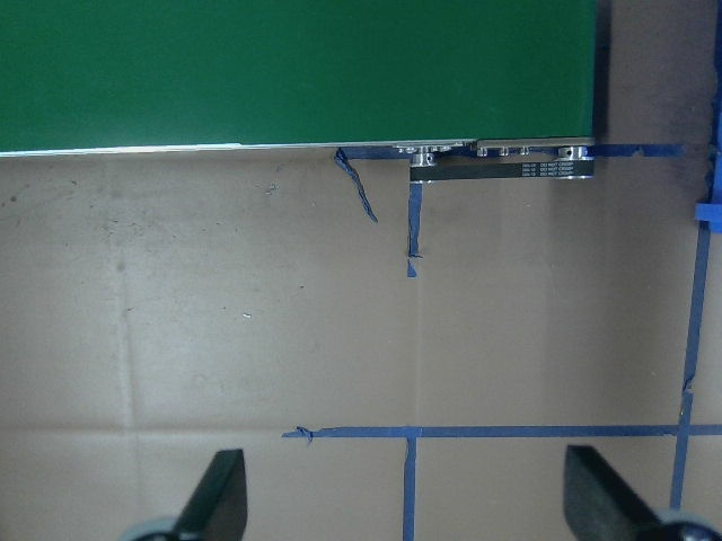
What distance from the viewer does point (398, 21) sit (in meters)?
0.34

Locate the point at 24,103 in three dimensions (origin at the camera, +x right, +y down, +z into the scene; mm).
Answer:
(-228, -113, 351)

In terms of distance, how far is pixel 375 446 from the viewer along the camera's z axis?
465 millimetres

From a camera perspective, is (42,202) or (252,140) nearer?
(252,140)

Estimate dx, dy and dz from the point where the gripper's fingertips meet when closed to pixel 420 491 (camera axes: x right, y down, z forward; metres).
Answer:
(0.039, 0.142, 0.312)

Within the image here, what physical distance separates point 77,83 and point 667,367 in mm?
509

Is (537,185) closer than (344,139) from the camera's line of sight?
No

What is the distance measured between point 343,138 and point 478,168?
0.320 feet

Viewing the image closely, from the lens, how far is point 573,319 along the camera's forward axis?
17.51 inches

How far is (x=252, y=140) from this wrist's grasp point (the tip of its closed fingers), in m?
0.26

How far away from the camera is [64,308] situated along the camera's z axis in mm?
446

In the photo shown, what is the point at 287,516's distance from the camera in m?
0.48

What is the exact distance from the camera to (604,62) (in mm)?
410

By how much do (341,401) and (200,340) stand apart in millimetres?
132

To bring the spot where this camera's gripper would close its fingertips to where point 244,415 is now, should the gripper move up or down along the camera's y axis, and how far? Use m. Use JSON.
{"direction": "down", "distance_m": 0.070}

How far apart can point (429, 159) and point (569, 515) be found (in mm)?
277

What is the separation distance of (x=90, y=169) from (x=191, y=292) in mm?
127

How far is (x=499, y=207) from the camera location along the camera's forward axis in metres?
0.43

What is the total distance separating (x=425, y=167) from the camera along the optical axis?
37.9cm

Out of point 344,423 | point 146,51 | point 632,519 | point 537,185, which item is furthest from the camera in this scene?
point 344,423

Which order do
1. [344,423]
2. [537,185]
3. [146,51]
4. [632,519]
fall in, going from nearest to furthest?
[632,519], [146,51], [537,185], [344,423]

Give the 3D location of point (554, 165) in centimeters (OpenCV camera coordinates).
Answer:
(12.9, -7.2, 35.5)

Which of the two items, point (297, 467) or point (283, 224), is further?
point (297, 467)

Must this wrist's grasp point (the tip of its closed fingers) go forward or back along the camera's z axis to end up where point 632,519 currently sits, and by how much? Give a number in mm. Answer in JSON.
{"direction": "back", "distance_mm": 50}

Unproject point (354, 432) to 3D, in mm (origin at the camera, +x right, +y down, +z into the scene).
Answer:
(-8, 143, 463)

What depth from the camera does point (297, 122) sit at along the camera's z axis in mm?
351

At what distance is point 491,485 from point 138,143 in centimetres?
40.3
